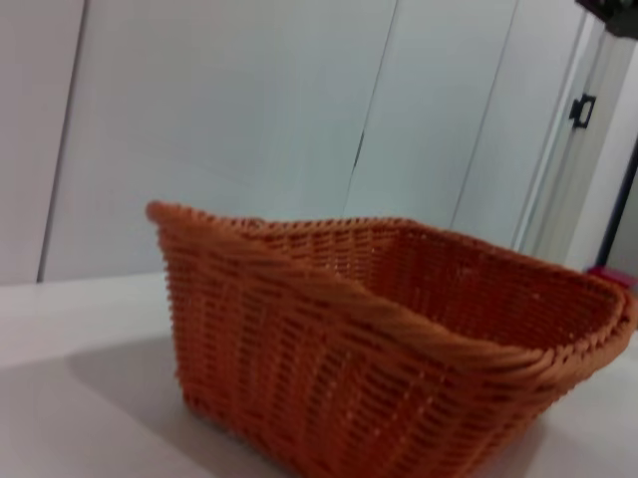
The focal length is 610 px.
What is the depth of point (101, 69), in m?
0.427
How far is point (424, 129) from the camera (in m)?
0.902
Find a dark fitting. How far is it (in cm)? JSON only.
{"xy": [583, 108], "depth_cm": 245.7}
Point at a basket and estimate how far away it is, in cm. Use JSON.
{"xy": [399, 340], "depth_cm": 21.0}
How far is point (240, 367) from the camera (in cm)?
27.5
